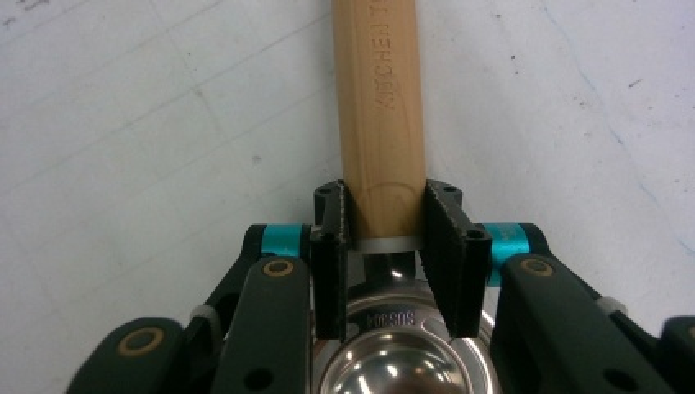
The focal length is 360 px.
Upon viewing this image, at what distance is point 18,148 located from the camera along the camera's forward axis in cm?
10.6

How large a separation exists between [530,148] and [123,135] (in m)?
0.13

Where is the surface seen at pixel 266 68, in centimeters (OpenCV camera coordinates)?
(-2.5, -3.9, 10.9)

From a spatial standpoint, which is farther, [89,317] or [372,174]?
[89,317]

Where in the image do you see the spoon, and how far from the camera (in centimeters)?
(381,115), 8.4 centimeters

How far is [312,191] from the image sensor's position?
0.11 metres

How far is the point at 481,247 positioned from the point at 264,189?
0.07 m

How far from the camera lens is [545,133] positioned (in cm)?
11.1

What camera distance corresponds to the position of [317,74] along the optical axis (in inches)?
4.31

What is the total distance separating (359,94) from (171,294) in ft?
0.27

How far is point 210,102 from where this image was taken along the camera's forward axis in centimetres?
10.9

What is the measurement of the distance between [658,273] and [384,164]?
0.10 meters

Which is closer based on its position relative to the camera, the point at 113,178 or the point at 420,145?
the point at 420,145

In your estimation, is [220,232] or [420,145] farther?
[220,232]

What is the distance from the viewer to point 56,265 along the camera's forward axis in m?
0.11

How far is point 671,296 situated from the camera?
0.368ft

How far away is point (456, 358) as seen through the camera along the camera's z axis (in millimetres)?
84

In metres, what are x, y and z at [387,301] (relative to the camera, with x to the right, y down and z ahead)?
(0.010, 0.025, 0.086)
